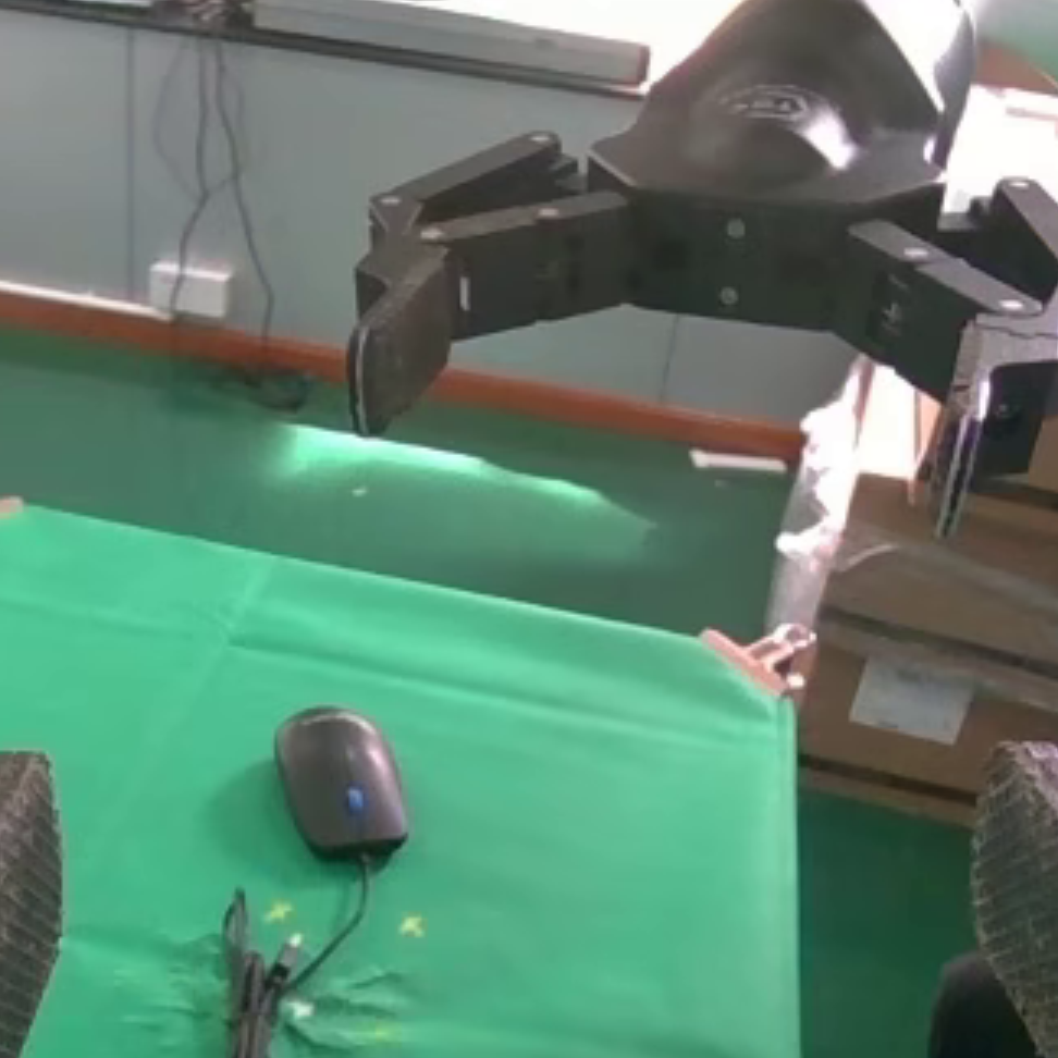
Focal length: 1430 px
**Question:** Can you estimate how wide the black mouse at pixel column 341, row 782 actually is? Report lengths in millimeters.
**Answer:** Approximately 57 millimeters.

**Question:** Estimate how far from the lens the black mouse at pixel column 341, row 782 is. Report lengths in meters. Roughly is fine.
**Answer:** 0.71 meters from the camera.

